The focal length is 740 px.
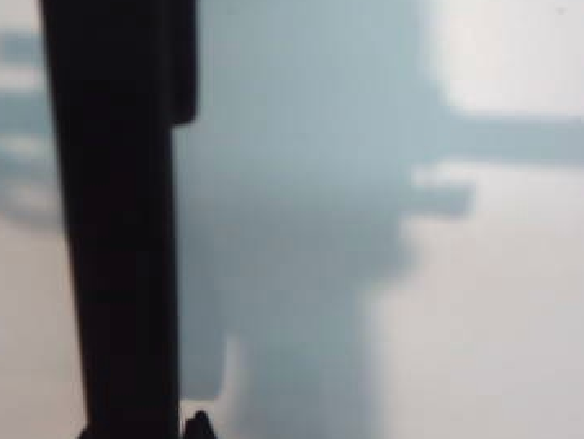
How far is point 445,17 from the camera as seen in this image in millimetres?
158

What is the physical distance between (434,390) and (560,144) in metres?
0.070

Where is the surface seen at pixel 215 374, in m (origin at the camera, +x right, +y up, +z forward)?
(-0.020, -0.040, 0.198)

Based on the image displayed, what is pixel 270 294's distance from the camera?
0.187 m

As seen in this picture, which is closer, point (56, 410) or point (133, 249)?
point (133, 249)

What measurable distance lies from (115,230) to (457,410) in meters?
0.151

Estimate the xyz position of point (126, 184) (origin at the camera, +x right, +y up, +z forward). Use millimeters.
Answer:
(-15, 3, 66)

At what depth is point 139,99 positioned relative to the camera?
0.063 metres

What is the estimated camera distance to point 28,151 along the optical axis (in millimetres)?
173

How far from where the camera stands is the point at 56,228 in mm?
181

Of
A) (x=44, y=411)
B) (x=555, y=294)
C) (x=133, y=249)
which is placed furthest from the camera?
(x=44, y=411)

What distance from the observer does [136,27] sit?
59 millimetres

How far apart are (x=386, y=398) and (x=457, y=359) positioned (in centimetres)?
2.1

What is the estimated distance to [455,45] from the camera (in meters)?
0.160

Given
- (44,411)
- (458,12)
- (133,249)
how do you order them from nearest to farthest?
(133,249) → (458,12) → (44,411)

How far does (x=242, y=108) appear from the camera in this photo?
0.549 feet

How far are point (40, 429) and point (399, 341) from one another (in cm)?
10.2

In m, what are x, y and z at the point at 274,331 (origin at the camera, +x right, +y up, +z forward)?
(-0.005, -0.028, 0.192)

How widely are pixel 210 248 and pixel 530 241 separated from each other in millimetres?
75

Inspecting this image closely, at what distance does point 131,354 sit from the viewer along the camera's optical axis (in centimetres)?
7.8

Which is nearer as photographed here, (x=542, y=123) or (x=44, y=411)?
(x=542, y=123)

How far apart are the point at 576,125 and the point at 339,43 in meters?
0.054

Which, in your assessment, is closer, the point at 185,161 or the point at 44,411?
the point at 185,161
